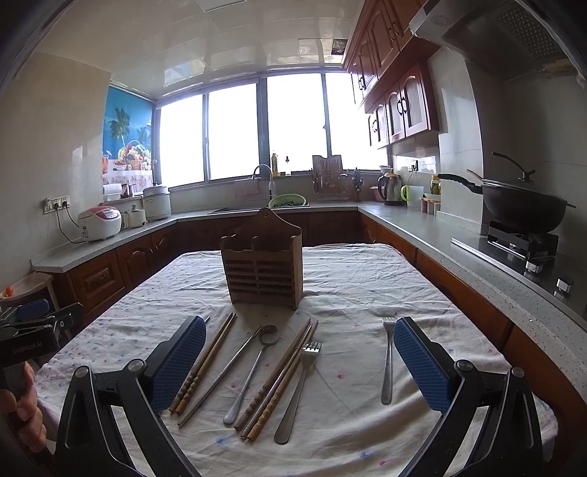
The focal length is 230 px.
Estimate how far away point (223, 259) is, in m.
0.426
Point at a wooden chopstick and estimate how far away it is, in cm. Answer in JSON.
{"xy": [245, 416], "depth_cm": 19.3}
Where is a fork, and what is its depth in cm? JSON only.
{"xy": [310, 352], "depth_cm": 29.1}
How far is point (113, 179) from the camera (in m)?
1.507
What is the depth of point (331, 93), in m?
1.967
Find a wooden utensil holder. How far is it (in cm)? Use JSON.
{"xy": [261, 257], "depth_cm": 40.5}
